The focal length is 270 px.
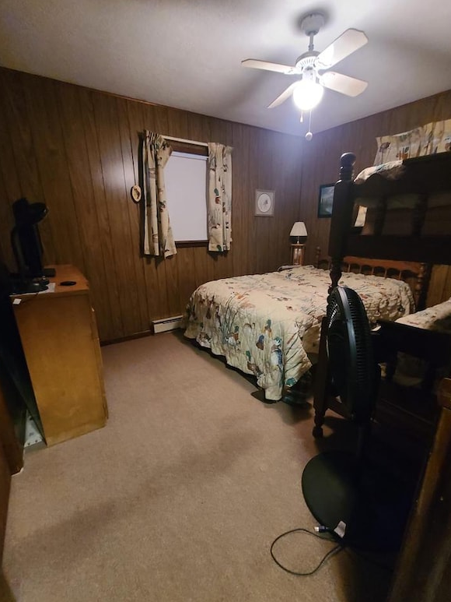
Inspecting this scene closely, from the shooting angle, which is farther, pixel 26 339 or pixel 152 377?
pixel 152 377

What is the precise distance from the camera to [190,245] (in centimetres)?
356

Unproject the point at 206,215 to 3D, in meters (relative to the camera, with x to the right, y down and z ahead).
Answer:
(-0.24, -1.11, 3.57)

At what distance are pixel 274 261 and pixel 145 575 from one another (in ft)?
12.9

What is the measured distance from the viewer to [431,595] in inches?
20.8

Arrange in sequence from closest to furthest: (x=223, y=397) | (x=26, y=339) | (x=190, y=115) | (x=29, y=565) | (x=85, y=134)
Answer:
1. (x=29, y=565)
2. (x=26, y=339)
3. (x=223, y=397)
4. (x=85, y=134)
5. (x=190, y=115)

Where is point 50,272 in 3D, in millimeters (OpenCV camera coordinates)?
(-1330, -217, 2110)

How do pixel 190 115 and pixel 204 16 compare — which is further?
pixel 190 115

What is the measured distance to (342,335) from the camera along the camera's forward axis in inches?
39.6

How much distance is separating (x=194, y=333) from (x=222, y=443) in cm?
154

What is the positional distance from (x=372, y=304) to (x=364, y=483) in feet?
5.14

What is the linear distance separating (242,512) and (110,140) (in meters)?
3.32

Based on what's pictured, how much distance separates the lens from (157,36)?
197cm

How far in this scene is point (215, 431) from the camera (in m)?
1.78

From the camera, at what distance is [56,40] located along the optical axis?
2013mm

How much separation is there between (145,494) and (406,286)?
306 cm

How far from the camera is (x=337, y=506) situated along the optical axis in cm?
122

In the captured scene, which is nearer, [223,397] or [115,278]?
[223,397]

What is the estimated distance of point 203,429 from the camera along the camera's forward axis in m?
1.80

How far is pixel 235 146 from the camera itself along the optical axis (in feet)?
11.9

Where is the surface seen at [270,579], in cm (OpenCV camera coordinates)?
(18, 107, 101)

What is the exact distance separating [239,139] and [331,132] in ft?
4.40

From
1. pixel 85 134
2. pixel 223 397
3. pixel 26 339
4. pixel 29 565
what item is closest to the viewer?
pixel 29 565
